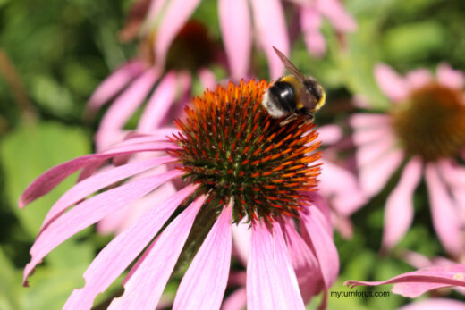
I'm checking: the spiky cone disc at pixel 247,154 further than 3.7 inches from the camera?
yep

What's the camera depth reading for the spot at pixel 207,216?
6.6 inches

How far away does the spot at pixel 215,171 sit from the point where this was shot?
6.7 inches

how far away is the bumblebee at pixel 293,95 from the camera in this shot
6.9 inches

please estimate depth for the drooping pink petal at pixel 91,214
6.1 inches

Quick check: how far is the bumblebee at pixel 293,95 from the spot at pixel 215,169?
0.9 inches

